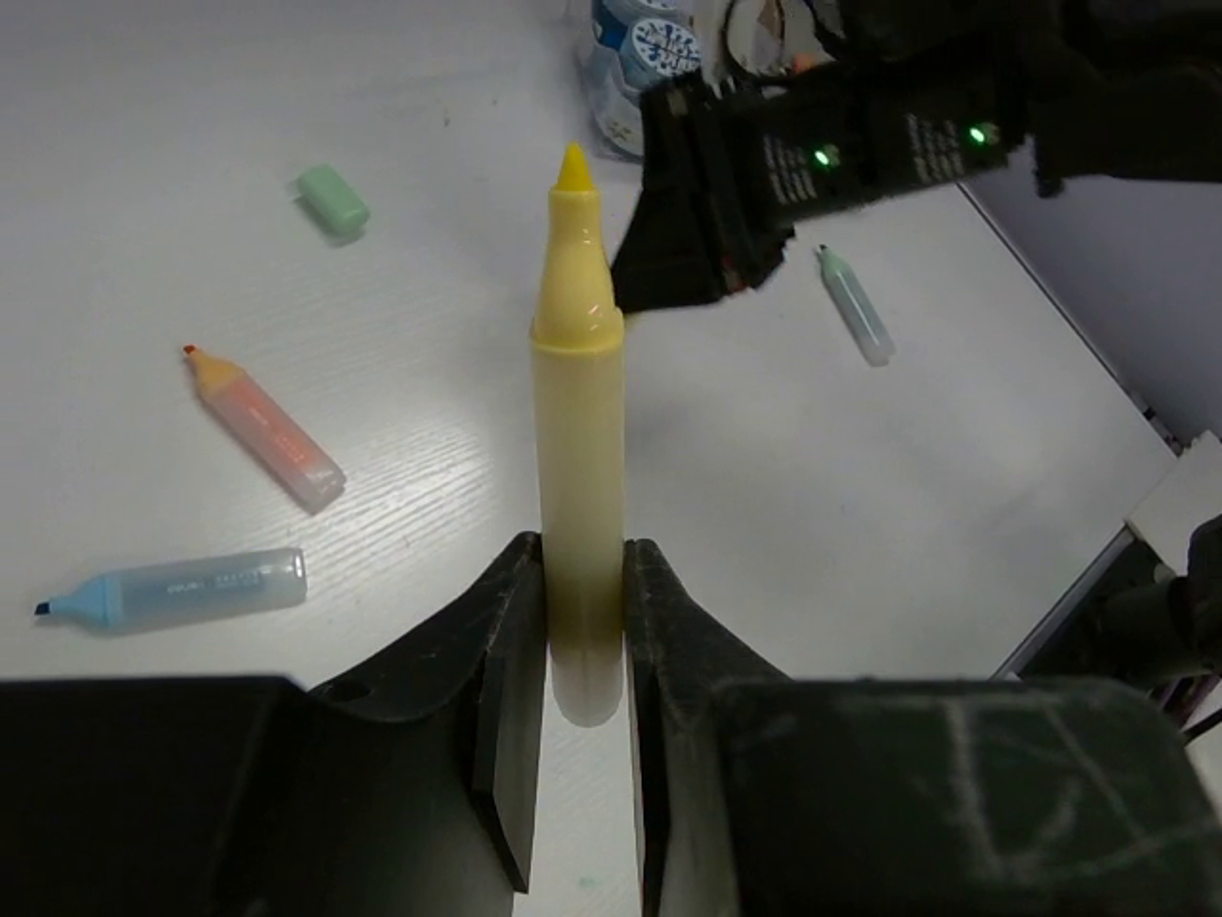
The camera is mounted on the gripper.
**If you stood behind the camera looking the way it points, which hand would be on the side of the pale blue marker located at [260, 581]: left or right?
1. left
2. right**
1.

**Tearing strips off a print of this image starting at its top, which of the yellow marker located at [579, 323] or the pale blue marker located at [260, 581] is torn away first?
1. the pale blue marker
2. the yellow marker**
2.

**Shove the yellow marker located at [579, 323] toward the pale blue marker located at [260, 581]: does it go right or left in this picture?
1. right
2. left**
2.

